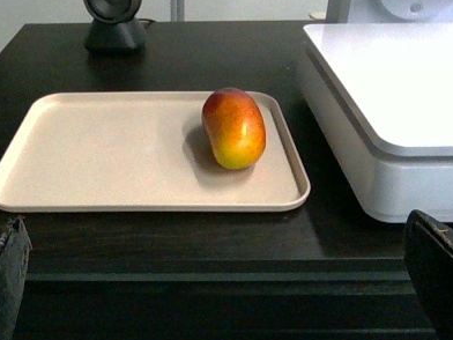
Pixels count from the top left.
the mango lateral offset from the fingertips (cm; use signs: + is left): -5.1
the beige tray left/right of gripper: left
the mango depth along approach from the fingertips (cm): 32.0
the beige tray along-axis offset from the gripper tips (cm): 34.2
